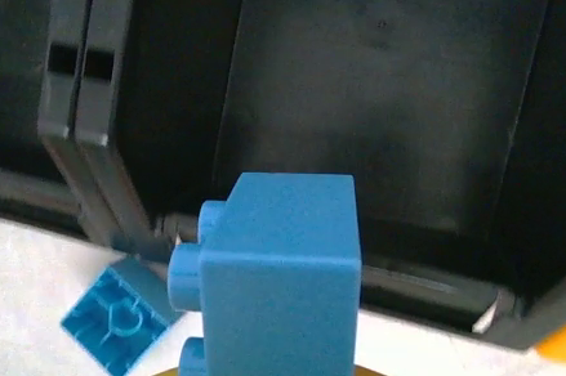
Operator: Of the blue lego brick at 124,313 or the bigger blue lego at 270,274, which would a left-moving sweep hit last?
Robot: The blue lego brick.
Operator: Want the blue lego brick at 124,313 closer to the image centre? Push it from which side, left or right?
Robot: Left.
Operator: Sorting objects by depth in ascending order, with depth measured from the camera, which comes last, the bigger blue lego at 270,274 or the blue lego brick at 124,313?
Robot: The blue lego brick.
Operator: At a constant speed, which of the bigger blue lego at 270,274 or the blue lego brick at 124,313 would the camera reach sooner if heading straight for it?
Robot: The bigger blue lego.
